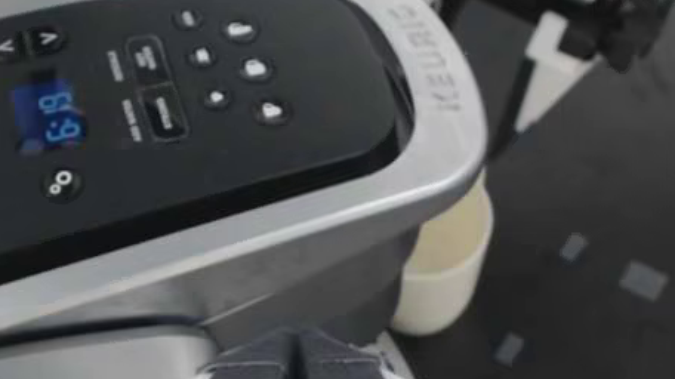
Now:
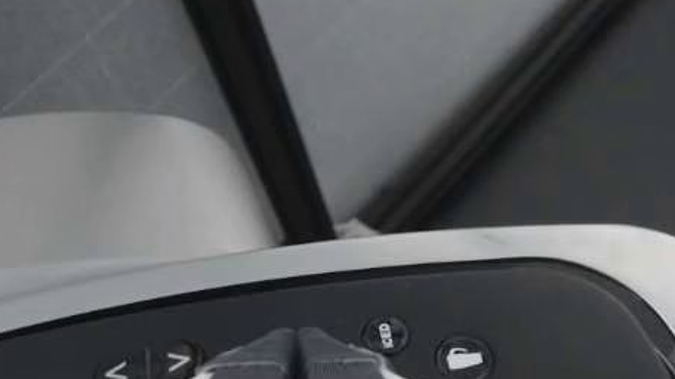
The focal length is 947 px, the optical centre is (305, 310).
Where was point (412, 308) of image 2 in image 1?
[204, 4]
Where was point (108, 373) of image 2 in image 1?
[0, 47]
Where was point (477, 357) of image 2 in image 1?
[248, 29]
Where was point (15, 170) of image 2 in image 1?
out of view
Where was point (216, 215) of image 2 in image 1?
out of view
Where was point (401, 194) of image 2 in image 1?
hidden
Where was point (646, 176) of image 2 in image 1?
hidden
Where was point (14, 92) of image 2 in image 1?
out of view
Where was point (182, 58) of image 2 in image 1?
out of view
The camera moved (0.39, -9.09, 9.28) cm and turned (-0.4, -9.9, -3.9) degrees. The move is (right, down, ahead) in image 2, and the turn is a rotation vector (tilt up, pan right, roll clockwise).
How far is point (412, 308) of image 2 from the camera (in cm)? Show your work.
Same point in image 1: (204, 4)
Lens distortion: small
Corrected for the turn = (204, 4) rotated by (0.4, 9.9, 3.9) degrees = (389, -3)
Disparity in y = -3 − 308 = -311 px
Pixels from centre = -3 − 310 = -313 px
Depth = (focal length × move down − pixels from centre × move ahead) / disparity = (947 × (-9.09) − (-313) × 9.28) / (-311) = (-8608.23 − (-2904.64)) / (-311) = -5703.59 / (-311) = 18.3 cm
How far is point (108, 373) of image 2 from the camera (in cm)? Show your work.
Same point in image 1: (0, 47)
Lens distortion: small
Corrected for the turn = (0, 47) rotated by (0.4, 9.9, 3.9) degrees = (190, 36)
Disparity in y = 36 − 373 = -337 px
Pixels from centre = 36 − 310 = -274 px
Depth = (focal length × move down − pixels from centre × move ahead) / disparity = (947 × (-9.09) − (-274) × 9.28) / (-337) = (-8608.23 − (-2542.72)) / (-337) = -6065.51 / (-337) = 18.0 cm
